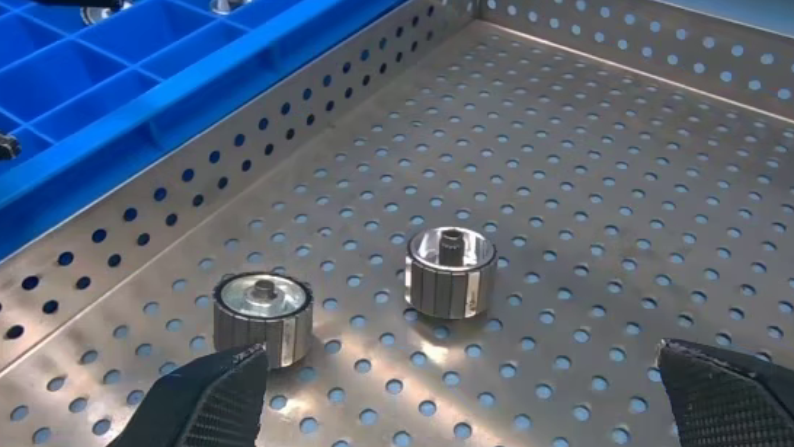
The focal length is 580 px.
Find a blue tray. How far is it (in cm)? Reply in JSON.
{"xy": [101, 99], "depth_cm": 30.3}
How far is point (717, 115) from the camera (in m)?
0.348
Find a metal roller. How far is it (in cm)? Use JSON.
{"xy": [262, 307], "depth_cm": 22.9}
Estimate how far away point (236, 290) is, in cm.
23.1
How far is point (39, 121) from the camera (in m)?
0.280
